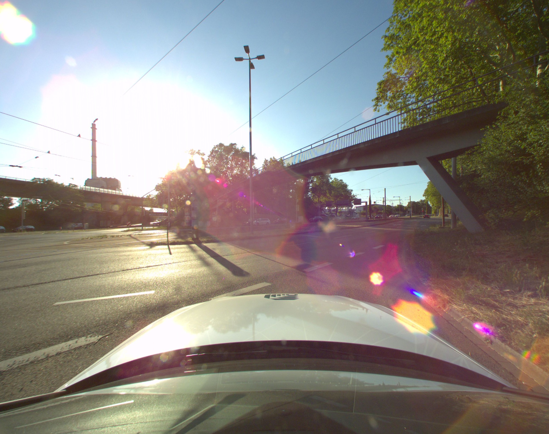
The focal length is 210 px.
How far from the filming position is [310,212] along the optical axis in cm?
7696

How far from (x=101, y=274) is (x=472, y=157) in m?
13.3

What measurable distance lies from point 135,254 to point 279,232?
11.7 meters

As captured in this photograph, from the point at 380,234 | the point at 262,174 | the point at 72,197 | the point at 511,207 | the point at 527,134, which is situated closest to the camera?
the point at 527,134

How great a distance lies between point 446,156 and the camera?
11.1 metres

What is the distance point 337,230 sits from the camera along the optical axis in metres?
21.7

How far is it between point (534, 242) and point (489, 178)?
2690mm

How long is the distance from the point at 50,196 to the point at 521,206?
98202 millimetres

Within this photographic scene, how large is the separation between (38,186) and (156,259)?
3538 inches

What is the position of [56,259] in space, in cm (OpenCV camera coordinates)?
(-825, 160, 764)

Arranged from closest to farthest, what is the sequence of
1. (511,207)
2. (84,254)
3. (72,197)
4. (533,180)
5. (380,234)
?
(533,180) → (511,207) → (84,254) → (380,234) → (72,197)

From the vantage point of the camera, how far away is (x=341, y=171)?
17.8m

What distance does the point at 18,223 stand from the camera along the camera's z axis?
5592 centimetres

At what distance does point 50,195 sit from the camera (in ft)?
211

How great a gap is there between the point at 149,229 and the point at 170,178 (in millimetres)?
23861

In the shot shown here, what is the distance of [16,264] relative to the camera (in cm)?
682

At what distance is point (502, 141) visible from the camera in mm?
5428

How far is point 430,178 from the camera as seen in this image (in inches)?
427

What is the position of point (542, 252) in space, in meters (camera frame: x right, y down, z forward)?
(6.00, 0.83, 4.67)

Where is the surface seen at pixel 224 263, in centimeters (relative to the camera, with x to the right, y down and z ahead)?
(-182, 158, 693)

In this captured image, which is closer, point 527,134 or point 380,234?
point 527,134

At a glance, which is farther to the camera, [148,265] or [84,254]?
[84,254]

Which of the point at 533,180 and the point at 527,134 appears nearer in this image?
the point at 527,134
